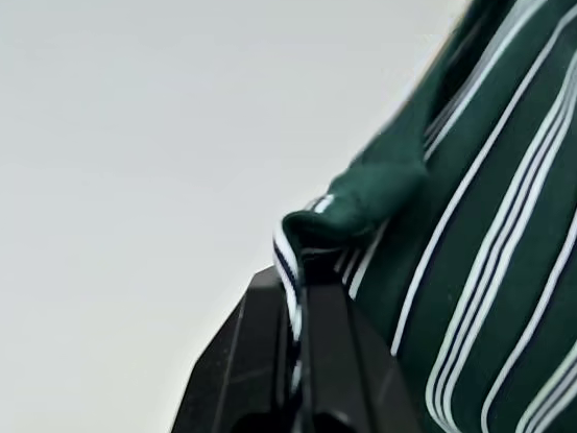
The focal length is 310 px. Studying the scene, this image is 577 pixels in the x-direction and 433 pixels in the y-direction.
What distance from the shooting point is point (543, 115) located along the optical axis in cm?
13.0

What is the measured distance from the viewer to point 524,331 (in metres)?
0.118

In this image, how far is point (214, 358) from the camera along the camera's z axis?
5.9 cm

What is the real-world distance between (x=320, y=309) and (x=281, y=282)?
0.45 inches

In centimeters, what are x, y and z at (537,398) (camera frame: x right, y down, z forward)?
(9.7, 7.1, 11.9)

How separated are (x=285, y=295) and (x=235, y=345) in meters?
0.015

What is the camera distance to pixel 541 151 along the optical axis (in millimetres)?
123

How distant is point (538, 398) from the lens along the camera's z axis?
119mm

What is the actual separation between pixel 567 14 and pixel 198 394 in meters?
0.201

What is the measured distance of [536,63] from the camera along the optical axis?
0.136 meters

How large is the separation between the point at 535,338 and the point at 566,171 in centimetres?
6.4

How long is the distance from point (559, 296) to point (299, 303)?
113 millimetres

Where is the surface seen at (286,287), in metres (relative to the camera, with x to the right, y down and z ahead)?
(0.000, 0.016, 0.068)

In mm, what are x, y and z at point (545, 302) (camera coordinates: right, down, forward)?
(96, 32, 118)

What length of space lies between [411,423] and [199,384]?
38mm

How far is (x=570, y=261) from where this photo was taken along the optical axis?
119 millimetres

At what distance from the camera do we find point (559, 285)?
4.64 inches

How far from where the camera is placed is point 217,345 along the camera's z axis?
0.061 metres
